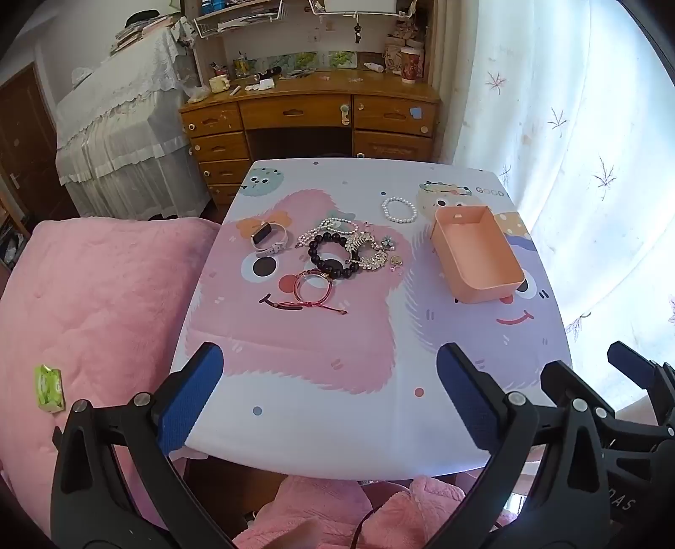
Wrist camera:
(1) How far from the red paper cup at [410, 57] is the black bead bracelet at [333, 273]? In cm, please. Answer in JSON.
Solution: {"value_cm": 107.3}
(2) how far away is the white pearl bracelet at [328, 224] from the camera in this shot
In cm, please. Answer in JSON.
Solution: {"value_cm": 49.3}
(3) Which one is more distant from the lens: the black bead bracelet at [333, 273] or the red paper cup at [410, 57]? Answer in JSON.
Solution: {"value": "red paper cup"}
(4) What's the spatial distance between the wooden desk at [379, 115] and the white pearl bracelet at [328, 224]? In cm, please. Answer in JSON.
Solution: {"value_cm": 71.2}
